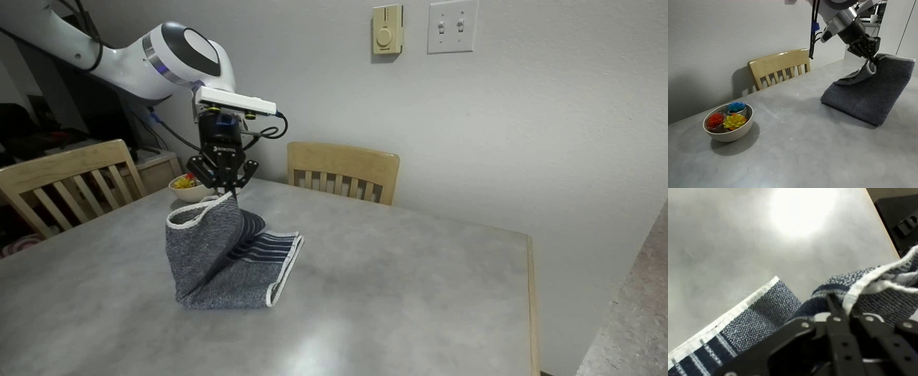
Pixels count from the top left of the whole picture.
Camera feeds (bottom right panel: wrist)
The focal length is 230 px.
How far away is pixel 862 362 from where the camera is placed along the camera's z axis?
8.6cm

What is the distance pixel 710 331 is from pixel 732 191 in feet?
0.782

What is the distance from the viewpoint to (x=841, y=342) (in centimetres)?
9.7

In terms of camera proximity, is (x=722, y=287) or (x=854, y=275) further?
(x=722, y=287)

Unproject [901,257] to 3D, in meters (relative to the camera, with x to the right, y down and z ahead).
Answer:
(0.243, -0.056, 0.504)

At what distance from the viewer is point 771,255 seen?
0.383 m

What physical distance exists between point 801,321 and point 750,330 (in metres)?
0.218

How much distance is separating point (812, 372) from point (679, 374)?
0.732ft

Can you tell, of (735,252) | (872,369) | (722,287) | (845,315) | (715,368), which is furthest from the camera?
(735,252)

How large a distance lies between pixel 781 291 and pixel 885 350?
0.271 m

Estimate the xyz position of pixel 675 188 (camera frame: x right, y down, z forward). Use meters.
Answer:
(-0.183, -0.146, 0.364)

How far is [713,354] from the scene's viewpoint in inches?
11.71

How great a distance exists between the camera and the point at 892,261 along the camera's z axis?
47.6 cm

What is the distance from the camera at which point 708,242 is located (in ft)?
1.155

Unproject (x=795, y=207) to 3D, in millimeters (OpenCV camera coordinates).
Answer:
(4, -143, 435)

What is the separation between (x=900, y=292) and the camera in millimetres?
155

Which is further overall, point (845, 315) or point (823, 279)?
point (823, 279)

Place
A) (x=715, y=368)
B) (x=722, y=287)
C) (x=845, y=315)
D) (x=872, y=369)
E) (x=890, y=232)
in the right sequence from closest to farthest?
(x=872, y=369)
(x=845, y=315)
(x=715, y=368)
(x=722, y=287)
(x=890, y=232)

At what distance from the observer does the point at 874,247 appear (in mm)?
471

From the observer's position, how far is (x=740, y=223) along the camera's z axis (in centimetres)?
38.3

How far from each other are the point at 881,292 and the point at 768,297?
218 mm

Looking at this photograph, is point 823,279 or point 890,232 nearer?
point 823,279
